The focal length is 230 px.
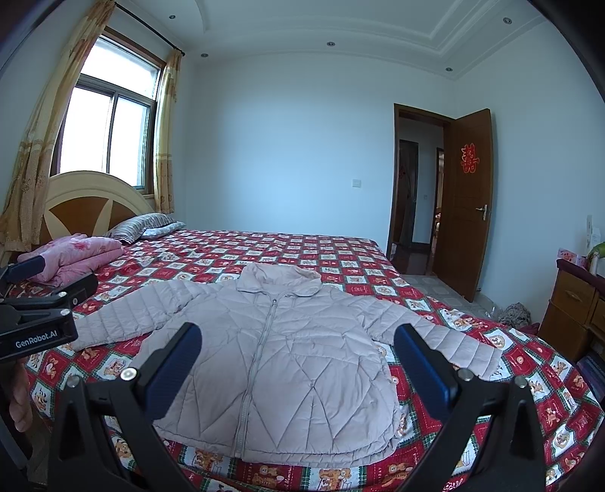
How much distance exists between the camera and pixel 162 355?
79mm

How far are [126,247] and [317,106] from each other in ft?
7.50

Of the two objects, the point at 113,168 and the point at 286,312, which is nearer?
the point at 286,312

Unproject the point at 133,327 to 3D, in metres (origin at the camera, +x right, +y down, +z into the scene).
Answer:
(-0.395, 0.166, 0.443)

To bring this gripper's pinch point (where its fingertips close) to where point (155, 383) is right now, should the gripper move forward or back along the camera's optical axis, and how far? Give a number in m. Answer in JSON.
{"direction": "back", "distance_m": 0.063}

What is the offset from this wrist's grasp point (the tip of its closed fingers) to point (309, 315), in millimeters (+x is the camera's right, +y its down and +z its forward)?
(30, 90, 375)

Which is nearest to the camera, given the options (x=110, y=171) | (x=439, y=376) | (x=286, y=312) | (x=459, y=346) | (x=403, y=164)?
(x=439, y=376)

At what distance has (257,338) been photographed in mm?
417

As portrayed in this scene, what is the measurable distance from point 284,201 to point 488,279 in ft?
7.64

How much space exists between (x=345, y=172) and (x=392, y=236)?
0.92m

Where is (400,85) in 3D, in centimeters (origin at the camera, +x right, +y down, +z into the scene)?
(123.7, -204.8, 195.0)

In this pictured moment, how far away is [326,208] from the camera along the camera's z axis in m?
2.49

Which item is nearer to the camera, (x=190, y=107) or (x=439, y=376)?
(x=439, y=376)

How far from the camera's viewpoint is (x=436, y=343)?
37.3 centimetres

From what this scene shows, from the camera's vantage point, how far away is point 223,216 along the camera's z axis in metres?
2.56

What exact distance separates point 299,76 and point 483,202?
7.793ft

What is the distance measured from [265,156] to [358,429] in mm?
2552

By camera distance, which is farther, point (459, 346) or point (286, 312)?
point (286, 312)

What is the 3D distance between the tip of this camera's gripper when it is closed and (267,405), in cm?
22.0

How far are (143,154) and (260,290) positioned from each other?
6.769 feet

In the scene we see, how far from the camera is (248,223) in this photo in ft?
8.44

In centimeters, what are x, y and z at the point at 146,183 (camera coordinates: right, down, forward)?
(-147.9, -74.5, 184.8)

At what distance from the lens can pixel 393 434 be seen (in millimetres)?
219

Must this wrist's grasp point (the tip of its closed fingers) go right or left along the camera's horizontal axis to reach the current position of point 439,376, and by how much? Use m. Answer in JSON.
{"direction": "right", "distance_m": 0.056}

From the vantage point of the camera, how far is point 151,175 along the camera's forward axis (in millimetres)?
1862

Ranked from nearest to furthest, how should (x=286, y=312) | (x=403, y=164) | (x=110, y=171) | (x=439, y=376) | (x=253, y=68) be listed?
(x=439, y=376)
(x=286, y=312)
(x=110, y=171)
(x=253, y=68)
(x=403, y=164)

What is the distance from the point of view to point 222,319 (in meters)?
0.47
